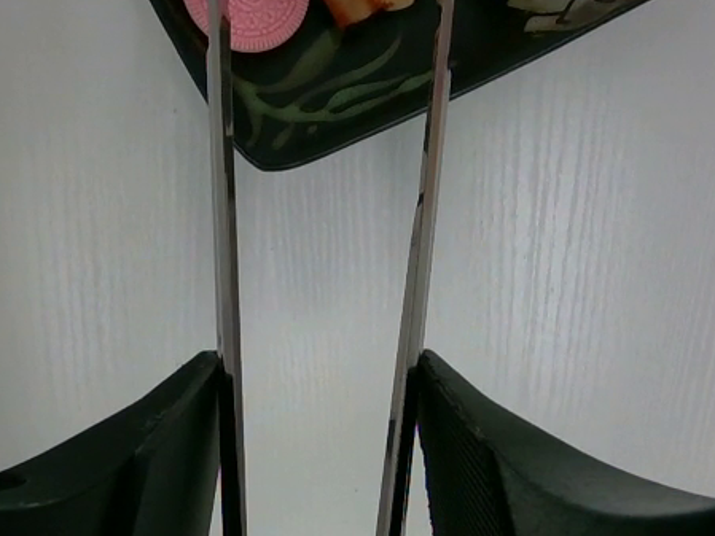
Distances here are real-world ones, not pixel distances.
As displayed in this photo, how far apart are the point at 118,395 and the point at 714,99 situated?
27.4cm

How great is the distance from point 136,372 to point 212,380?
0.497 ft

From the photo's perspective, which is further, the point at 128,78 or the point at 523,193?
the point at 523,193

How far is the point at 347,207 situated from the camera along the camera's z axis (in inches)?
9.97

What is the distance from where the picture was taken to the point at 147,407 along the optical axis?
0.104 meters

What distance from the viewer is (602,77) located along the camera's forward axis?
0.249 m

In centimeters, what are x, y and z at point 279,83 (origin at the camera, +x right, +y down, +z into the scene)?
(-2.8, -6.6, 22.2)

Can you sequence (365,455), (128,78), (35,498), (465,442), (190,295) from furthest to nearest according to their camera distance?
(365,455)
(190,295)
(128,78)
(465,442)
(35,498)

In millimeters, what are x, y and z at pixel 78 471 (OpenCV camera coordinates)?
(-35, 26, 76)

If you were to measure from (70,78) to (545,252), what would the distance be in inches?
7.94

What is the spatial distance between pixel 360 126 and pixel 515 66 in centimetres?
5.6

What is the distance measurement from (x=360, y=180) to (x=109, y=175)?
0.329 feet

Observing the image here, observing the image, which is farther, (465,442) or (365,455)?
(365,455)

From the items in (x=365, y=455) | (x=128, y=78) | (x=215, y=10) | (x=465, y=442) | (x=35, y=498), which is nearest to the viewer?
(x=35, y=498)

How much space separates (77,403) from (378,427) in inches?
5.27

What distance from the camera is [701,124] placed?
0.844 ft

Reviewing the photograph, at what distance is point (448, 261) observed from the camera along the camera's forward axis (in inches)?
10.33

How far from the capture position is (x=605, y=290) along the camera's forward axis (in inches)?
10.67

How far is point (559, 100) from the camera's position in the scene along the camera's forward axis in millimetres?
250

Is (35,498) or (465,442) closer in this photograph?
(35,498)

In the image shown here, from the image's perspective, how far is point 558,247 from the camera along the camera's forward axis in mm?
265

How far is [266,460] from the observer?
0.912 ft

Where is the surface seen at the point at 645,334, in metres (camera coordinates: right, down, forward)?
(0.125, 0.029, 0.278)
